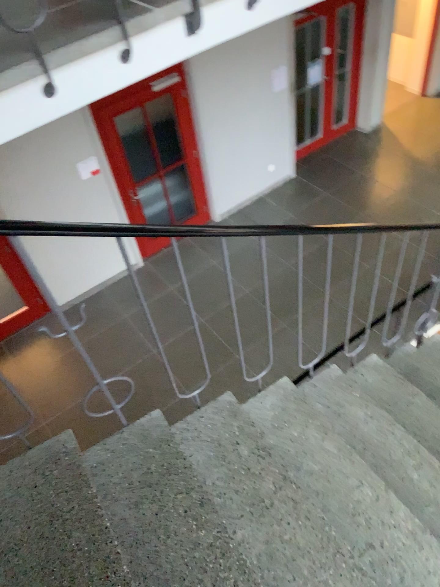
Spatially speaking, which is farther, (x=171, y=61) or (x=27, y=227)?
(x=171, y=61)

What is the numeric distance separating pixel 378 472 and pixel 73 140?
4.22 m

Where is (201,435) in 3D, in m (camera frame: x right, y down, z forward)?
(-0.07, 0.57, 1.85)

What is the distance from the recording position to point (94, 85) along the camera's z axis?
1646 millimetres

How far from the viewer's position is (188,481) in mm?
1582

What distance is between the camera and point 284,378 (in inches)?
83.3

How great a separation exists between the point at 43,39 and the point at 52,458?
51.9 inches

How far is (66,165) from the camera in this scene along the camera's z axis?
497 centimetres

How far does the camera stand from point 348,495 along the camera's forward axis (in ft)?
5.84

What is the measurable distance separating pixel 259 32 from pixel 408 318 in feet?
5.39

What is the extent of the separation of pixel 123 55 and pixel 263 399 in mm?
1425

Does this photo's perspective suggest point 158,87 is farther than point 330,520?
Yes

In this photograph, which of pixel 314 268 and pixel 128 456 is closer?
pixel 128 456

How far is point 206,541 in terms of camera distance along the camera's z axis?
4.78 feet

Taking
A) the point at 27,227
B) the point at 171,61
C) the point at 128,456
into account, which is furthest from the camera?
the point at 171,61

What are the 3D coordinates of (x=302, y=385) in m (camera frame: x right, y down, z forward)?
(0.38, 0.44, 2.21)

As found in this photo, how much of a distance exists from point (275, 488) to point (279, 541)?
181 millimetres

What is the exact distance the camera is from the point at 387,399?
2.35 metres

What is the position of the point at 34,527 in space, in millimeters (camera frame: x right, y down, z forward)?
(-519, 675, 1365)

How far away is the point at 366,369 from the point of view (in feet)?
8.18

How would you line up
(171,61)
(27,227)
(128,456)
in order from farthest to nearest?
1. (171,61)
2. (128,456)
3. (27,227)

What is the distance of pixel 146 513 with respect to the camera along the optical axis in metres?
1.50

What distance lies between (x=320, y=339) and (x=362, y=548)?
0.79 m
